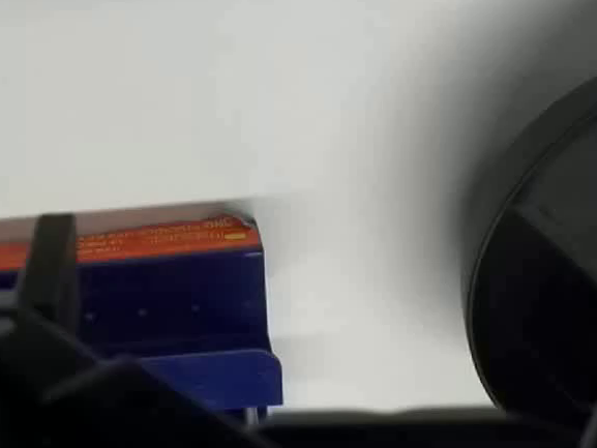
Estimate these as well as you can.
The distance from the camera to the spot at 287,127 is 281 mm.
Along the camera's viewing axis, the spot at 167,315 is 273 mm out.
Seen from the camera, the spot at 235,318 lies at a depth of 277 mm.
